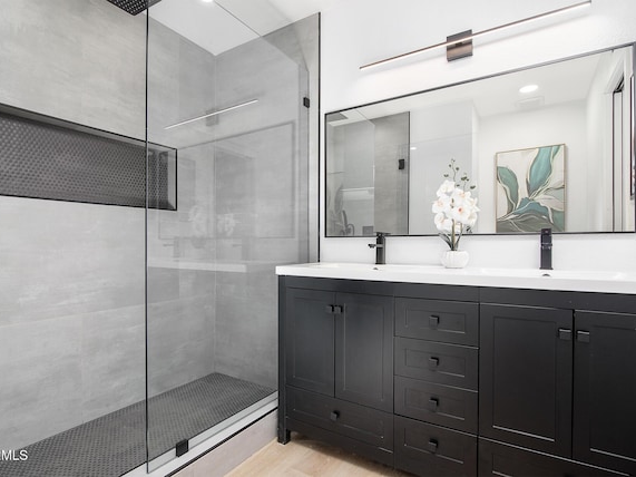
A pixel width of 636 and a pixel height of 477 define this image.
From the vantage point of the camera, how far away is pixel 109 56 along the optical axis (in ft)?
6.74

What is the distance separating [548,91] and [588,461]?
5.27 ft

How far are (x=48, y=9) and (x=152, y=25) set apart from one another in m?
0.84

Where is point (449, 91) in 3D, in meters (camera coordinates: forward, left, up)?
(2.04, -0.74, 0.83)

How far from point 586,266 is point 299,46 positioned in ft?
7.18

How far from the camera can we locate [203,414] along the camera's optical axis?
1740mm

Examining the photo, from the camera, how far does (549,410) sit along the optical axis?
1367 millimetres

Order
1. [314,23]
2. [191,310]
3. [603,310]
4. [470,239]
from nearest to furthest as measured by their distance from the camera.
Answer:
[603,310] < [191,310] < [470,239] < [314,23]

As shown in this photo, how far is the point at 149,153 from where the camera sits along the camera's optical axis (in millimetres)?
1459

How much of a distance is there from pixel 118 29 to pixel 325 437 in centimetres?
262

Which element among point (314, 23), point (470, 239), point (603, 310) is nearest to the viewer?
point (603, 310)

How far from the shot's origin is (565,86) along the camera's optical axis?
1761 millimetres

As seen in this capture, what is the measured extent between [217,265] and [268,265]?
0.41m

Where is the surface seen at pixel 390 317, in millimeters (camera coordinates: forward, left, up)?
(1663, -334, -366)

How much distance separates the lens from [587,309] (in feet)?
4.34

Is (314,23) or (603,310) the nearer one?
(603,310)

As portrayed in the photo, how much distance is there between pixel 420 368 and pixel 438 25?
1888 mm

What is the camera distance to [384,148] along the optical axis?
2.22 meters

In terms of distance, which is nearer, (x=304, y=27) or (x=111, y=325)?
(x=111, y=325)

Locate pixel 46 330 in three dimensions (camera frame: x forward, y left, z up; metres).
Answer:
(1.80, 1.43, -0.48)

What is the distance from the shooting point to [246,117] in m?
1.99

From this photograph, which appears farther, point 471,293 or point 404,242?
point 404,242

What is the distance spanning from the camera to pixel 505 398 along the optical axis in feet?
4.71
